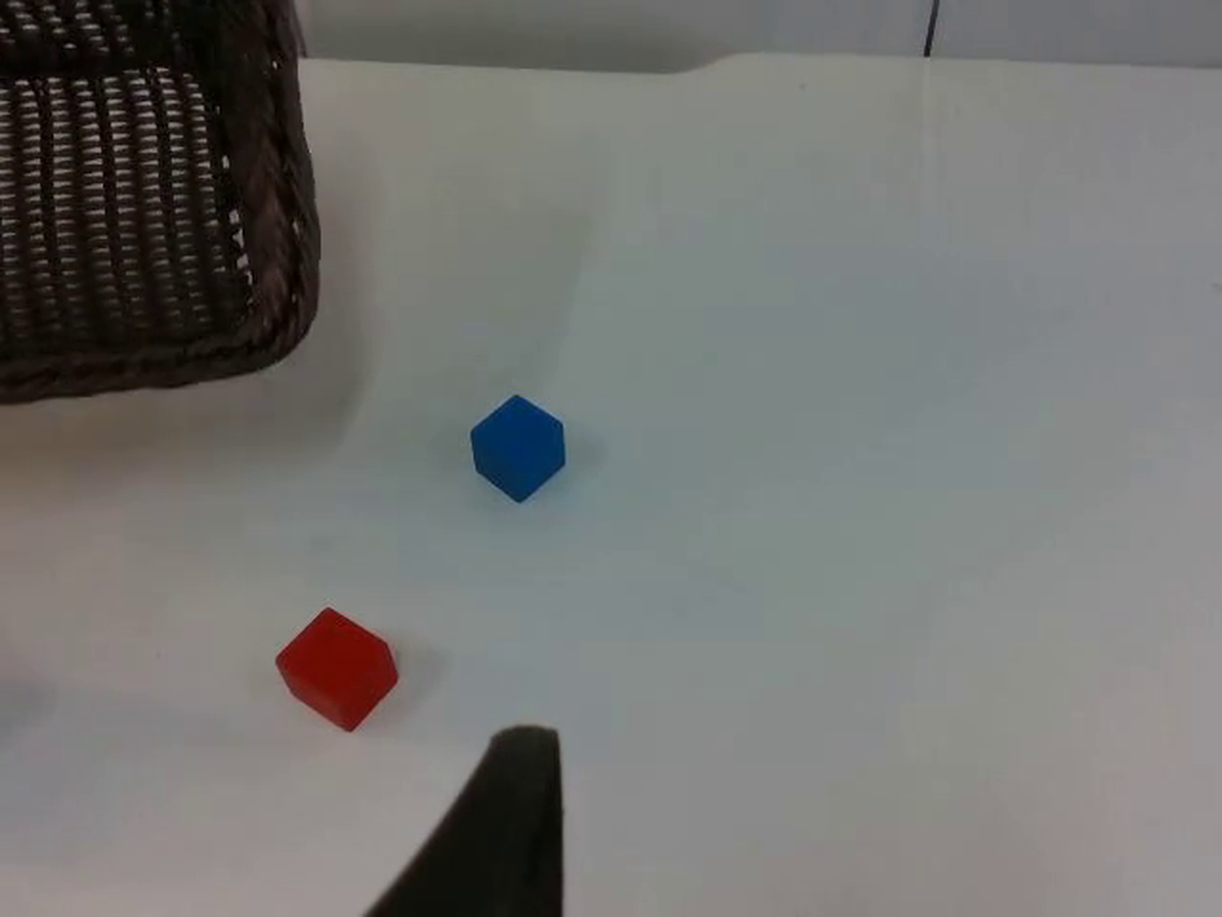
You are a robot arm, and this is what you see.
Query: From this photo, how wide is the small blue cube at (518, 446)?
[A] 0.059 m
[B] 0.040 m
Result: B
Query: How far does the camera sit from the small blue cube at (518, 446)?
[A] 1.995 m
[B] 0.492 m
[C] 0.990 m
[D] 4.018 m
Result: B
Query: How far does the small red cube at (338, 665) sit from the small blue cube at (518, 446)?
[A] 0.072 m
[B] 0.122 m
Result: B
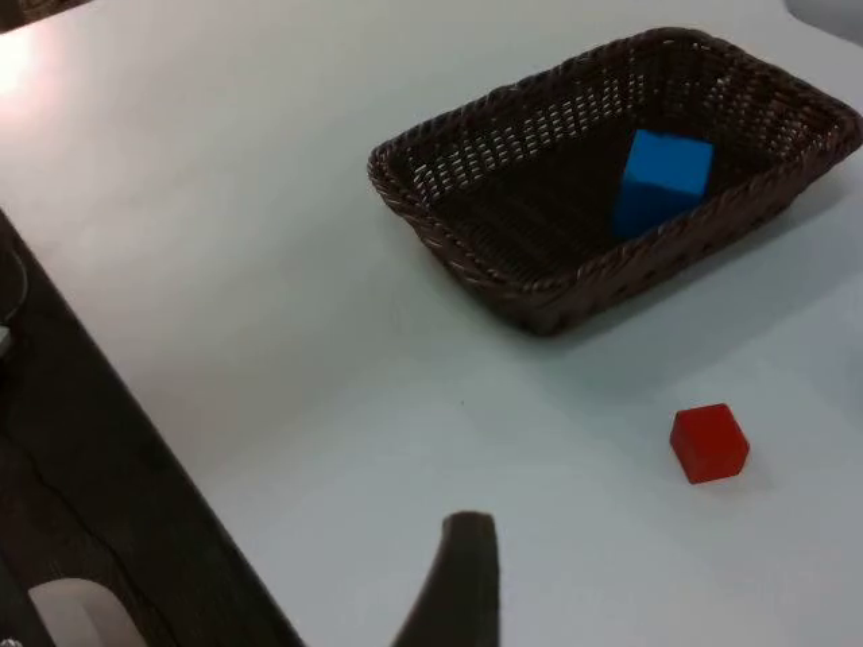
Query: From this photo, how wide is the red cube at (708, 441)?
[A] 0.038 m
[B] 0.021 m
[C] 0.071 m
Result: A
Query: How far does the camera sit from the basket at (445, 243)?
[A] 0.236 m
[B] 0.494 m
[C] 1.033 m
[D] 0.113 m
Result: B
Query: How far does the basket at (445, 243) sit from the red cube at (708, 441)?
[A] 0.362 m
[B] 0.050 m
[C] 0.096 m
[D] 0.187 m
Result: D
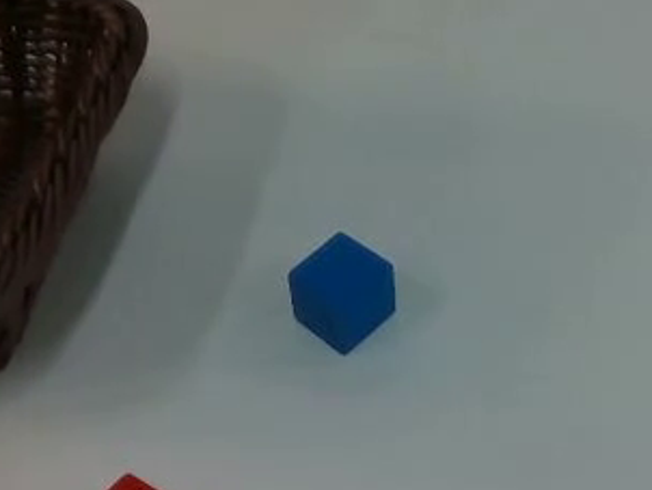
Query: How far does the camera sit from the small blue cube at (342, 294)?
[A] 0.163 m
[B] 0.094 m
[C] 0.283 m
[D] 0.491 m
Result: D
